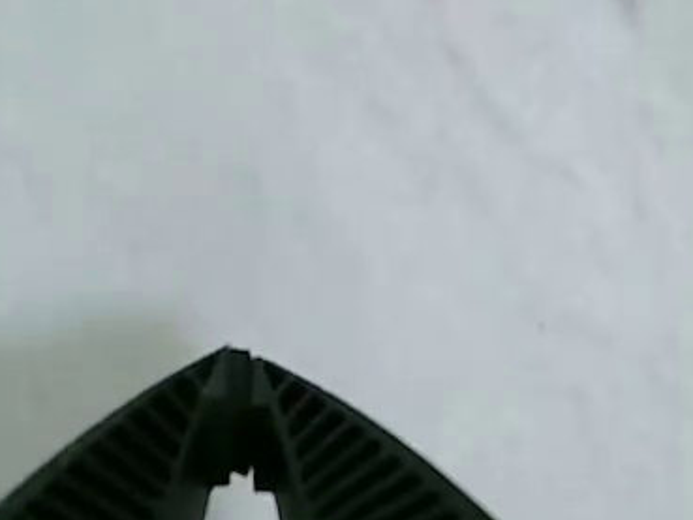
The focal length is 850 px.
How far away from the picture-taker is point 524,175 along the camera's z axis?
14.7 cm

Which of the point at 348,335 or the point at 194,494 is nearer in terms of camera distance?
the point at 194,494

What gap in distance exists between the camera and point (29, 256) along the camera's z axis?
0.14m

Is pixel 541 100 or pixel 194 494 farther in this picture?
pixel 541 100

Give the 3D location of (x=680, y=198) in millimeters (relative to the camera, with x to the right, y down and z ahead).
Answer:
(57, -11, 149)

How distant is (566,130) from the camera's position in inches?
5.85

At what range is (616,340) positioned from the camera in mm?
145

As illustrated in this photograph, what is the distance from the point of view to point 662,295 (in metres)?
0.15

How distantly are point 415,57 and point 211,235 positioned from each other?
0.155 ft

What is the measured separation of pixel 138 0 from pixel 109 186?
0.111ft

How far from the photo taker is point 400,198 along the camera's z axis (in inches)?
5.72

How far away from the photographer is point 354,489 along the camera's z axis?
0.10m

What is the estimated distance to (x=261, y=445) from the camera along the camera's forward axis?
116 millimetres

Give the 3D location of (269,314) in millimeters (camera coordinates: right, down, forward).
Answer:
(-13, 9, 141)

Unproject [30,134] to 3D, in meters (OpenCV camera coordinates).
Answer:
(-0.054, -0.022, 0.143)

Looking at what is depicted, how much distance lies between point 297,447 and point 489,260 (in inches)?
2.12

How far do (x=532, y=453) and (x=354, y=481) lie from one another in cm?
5.1

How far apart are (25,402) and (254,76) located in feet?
0.22

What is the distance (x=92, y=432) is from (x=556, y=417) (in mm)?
76

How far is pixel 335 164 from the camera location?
5.73 inches
